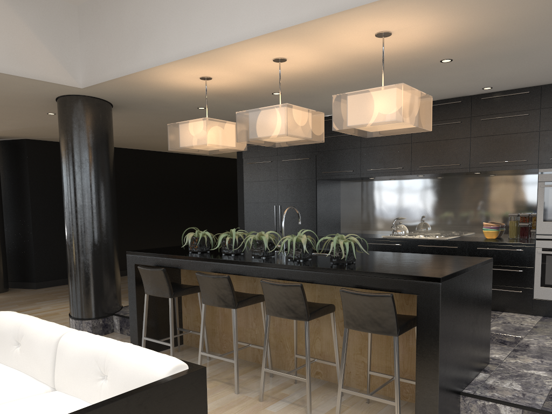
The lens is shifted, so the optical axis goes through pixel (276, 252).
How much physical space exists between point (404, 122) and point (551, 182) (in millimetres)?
2840

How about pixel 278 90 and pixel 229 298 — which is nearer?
pixel 229 298

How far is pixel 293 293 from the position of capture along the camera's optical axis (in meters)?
3.35

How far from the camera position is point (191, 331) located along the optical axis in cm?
474

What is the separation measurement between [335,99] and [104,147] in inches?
126

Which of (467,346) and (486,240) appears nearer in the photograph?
(467,346)

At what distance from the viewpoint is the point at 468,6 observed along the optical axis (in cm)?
301

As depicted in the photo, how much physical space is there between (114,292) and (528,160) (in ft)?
16.3

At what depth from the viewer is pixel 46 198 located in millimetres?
8865

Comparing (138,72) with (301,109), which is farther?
(138,72)

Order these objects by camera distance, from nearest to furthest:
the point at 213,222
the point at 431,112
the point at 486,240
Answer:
the point at 431,112 < the point at 486,240 < the point at 213,222

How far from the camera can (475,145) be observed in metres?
5.54

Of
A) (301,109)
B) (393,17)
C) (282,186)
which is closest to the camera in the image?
(393,17)

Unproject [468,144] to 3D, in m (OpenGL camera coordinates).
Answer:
(2.26, 1.27, -5.59)

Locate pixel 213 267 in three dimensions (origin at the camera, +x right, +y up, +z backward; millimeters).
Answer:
(-524, -126, -3972)

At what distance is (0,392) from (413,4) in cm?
333

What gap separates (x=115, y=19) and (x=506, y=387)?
15.1 ft

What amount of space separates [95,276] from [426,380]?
3995 millimetres

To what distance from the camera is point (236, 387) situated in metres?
3.81

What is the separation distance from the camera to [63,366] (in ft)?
8.66

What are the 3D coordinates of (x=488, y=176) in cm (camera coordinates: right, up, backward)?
(273, 98, -613)

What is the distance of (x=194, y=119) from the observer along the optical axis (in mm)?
4371

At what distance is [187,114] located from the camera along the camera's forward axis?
21.3ft
